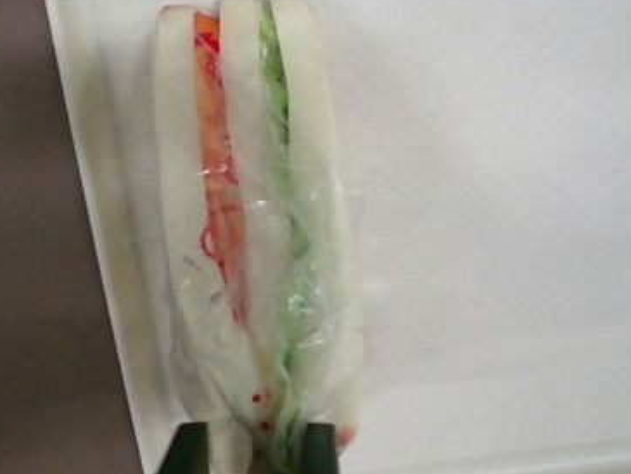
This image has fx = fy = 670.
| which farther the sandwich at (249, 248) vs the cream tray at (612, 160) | The cream tray. |
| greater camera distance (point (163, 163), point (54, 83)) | Point (54, 83). |
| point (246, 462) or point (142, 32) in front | Point (246, 462). |
